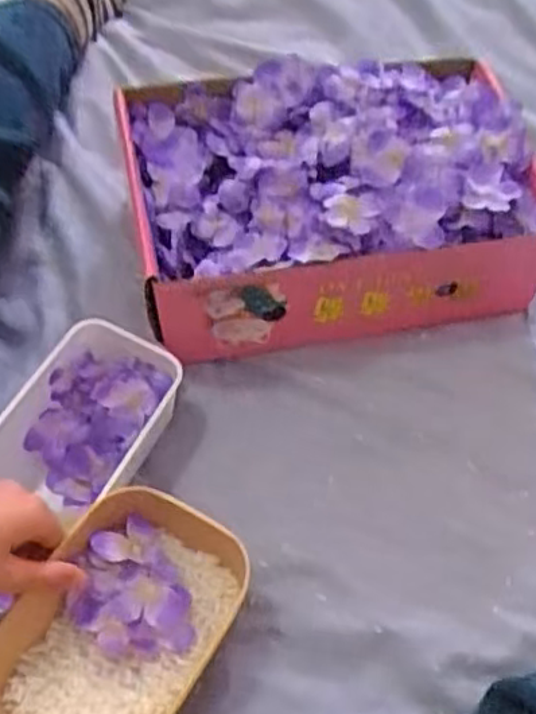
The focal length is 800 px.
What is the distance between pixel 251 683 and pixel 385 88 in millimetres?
462

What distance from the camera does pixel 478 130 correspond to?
0.635m

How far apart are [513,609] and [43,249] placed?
47.7 centimetres

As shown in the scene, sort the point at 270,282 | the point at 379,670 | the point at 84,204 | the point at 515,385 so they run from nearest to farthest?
the point at 379,670
the point at 270,282
the point at 515,385
the point at 84,204

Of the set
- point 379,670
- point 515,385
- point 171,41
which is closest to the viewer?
point 379,670

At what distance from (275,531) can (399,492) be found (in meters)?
0.103

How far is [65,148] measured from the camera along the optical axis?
2.493 ft

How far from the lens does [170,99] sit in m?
0.704

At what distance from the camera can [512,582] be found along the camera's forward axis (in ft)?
1.801

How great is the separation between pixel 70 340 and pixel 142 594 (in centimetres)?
19.9

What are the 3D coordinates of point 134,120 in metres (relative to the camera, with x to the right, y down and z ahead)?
(-0.105, -0.187, 0.679)

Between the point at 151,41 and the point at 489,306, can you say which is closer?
the point at 489,306

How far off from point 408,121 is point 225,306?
0.664 feet

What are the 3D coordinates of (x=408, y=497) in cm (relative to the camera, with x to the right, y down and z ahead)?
(10.9, 10.9, 60.6)

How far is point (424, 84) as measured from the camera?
2.234 feet

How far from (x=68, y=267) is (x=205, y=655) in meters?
0.349

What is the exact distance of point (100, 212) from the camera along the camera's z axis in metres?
0.731

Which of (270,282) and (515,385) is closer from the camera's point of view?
(270,282)

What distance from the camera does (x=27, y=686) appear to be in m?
0.493

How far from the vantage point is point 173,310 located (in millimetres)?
599

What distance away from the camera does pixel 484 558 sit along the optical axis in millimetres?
566

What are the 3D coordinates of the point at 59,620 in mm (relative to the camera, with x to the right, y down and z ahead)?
(-134, 171, 520)

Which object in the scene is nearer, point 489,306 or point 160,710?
point 160,710
